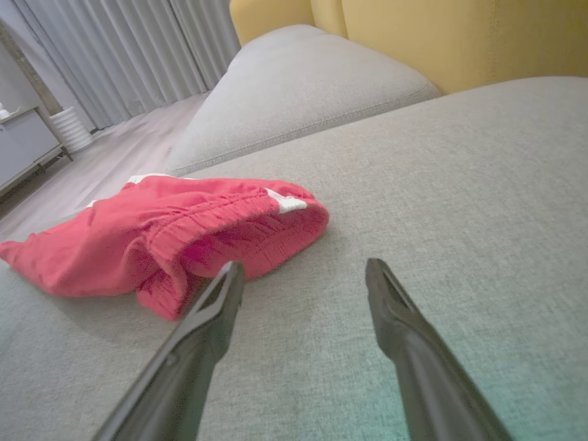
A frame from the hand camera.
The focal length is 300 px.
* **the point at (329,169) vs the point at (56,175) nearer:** the point at (329,169)
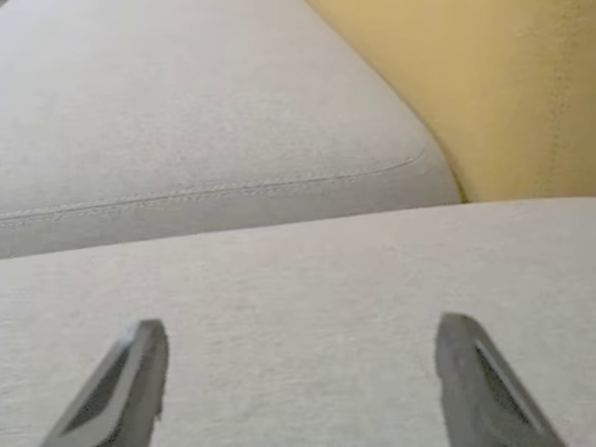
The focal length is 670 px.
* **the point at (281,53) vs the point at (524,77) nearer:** the point at (524,77)
